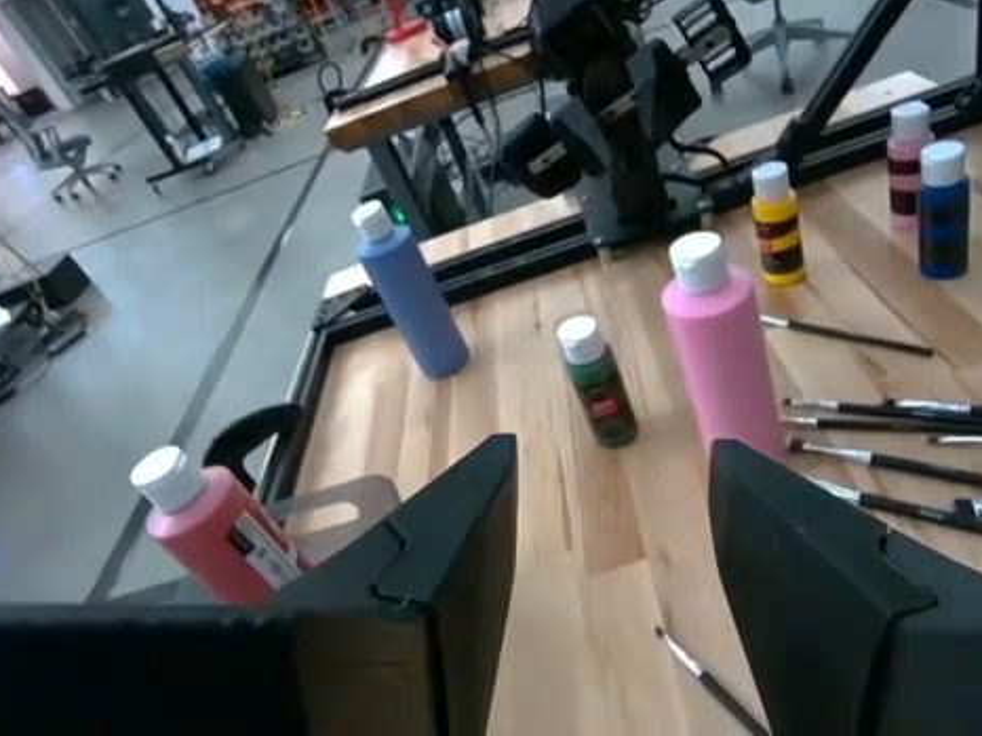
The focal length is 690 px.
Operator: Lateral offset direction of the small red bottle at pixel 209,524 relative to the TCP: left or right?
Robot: Left
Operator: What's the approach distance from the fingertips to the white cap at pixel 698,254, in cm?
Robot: About 25.2 centimetres
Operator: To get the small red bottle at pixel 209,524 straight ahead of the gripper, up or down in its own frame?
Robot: Down
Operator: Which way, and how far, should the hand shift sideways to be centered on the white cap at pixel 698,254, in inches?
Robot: Right 2.5 inches
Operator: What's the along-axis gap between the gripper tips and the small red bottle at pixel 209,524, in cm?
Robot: About 21.7 centimetres
